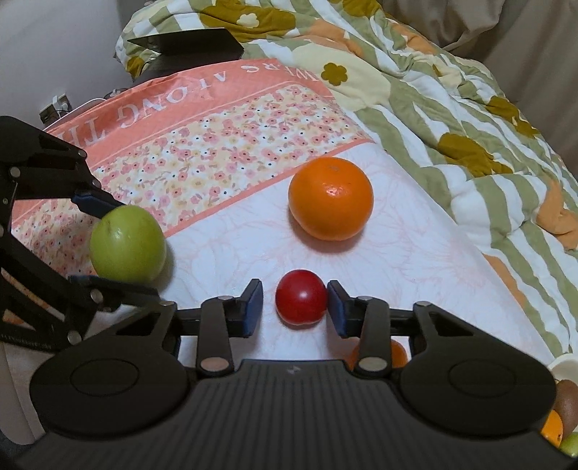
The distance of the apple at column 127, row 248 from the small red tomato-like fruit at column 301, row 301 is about 0.100 m.
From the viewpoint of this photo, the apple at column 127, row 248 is 0.127 m away.
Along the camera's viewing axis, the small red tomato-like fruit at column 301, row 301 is 0.144 m out.
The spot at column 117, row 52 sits 0.721 m from the camera.
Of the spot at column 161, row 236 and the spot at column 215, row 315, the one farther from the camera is the spot at column 161, row 236.
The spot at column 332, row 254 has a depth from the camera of 0.184 m.
